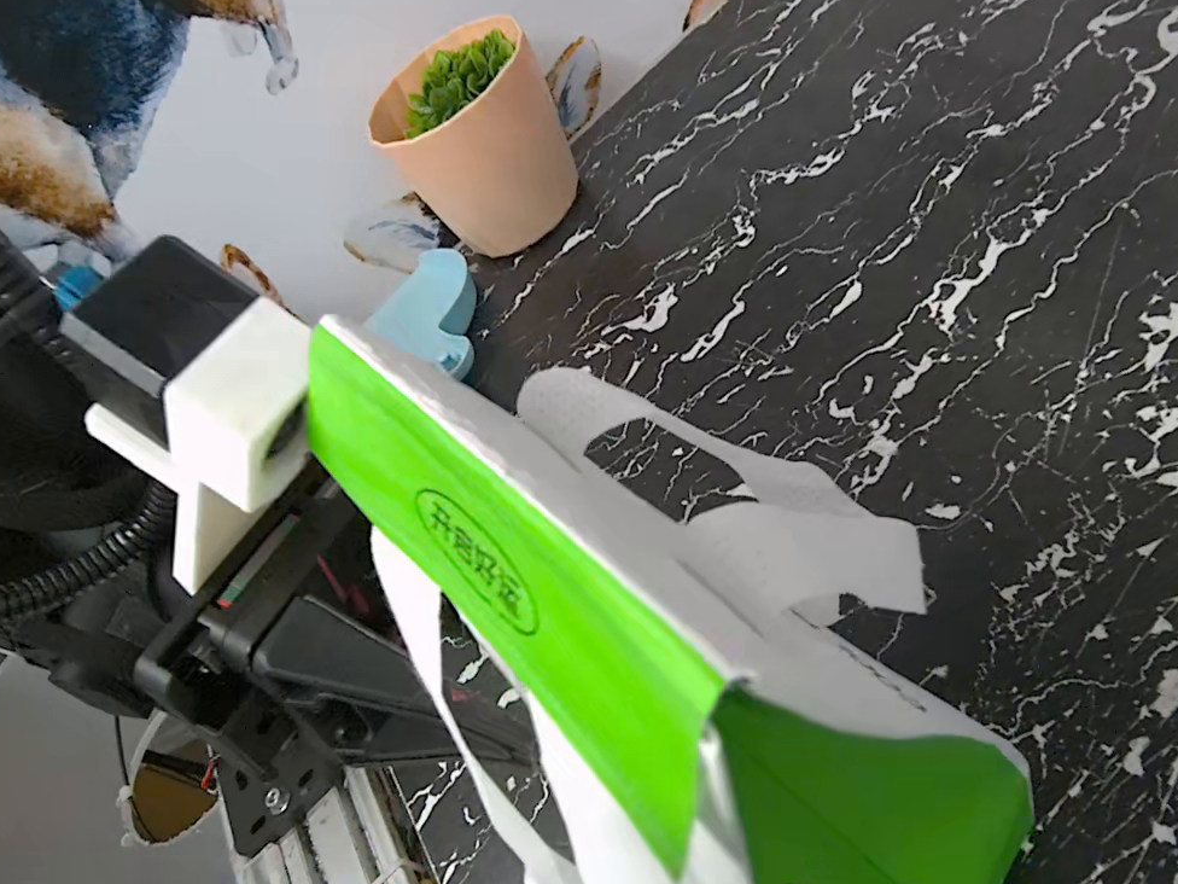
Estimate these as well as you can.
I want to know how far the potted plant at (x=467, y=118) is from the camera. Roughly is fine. I'd estimate 55 cm.
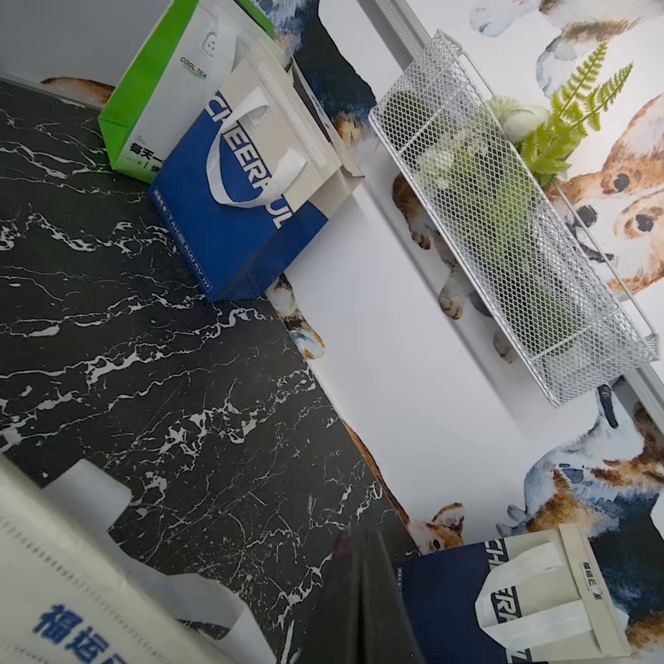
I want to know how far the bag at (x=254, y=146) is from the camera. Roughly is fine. I'd estimate 49 cm.
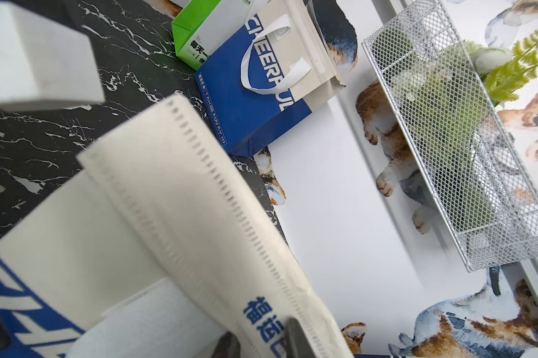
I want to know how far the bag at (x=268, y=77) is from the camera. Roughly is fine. I'd estimate 46 cm.
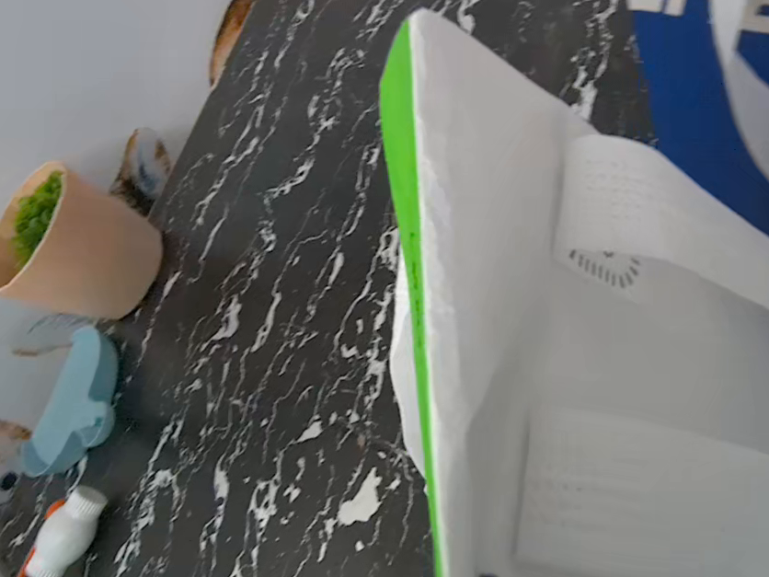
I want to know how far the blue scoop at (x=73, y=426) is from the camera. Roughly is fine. I'd estimate 60 cm.
